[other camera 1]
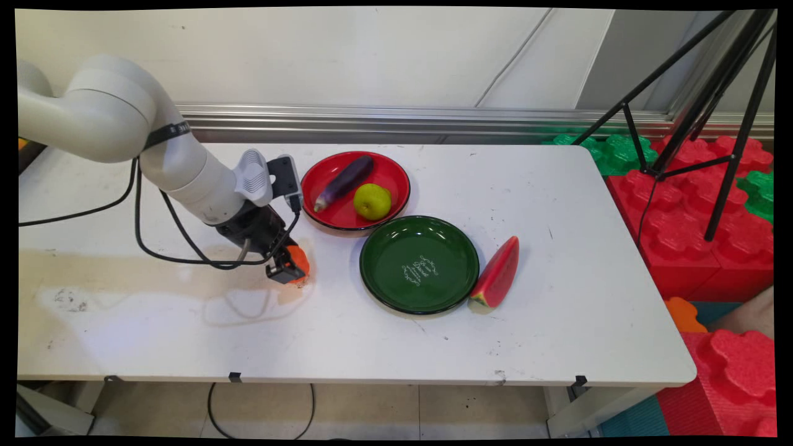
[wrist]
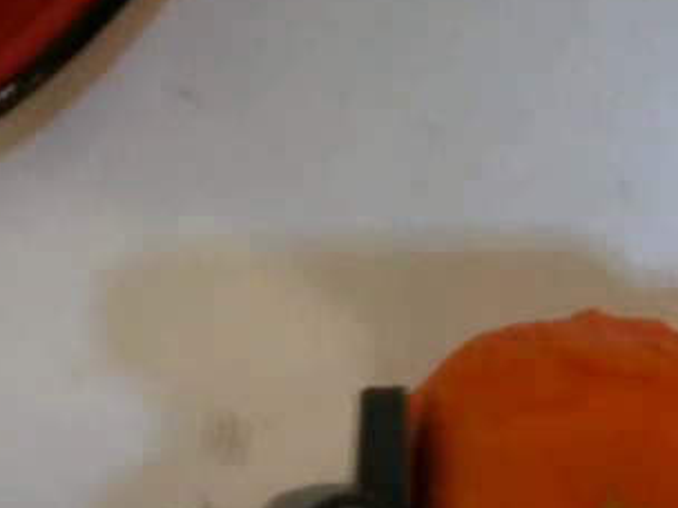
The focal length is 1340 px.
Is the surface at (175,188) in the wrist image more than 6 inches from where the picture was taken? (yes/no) Yes.
